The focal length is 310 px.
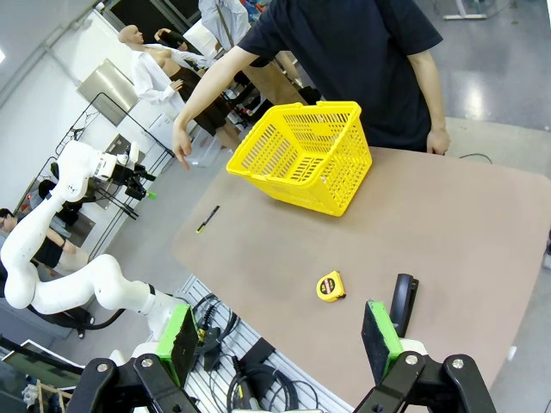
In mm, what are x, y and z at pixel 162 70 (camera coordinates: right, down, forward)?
(-922, -1156, 2239)

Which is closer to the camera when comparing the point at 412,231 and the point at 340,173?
the point at 412,231

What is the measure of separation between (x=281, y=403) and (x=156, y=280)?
247.1cm

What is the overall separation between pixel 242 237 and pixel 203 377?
1.627ft

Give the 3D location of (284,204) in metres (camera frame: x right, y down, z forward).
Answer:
(0.027, -0.025, 0.949)

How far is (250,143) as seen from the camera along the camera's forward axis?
0.912 m

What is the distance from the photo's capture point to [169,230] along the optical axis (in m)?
3.256

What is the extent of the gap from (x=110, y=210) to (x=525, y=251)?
4.734 meters

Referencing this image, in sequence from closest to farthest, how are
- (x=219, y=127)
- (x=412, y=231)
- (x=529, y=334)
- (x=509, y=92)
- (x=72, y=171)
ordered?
(x=412, y=231), (x=72, y=171), (x=529, y=334), (x=509, y=92), (x=219, y=127)

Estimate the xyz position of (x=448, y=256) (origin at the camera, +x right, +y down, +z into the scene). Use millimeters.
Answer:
(347, 89, 558)

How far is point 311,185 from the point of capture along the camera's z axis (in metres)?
0.650

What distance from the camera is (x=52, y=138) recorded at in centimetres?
344.1

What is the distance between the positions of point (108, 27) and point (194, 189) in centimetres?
284.2

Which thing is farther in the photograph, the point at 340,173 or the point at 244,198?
the point at 244,198

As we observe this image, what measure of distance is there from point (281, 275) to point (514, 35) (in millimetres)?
2965

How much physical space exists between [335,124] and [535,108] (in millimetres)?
1787

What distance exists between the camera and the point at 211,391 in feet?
2.866

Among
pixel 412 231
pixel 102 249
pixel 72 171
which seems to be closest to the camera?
pixel 412 231

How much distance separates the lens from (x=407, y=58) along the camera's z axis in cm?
73.0

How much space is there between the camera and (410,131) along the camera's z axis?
873 millimetres

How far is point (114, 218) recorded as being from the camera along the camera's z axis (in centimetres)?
421.6

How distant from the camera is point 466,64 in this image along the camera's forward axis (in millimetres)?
2059

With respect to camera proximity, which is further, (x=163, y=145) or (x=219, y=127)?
(x=163, y=145)
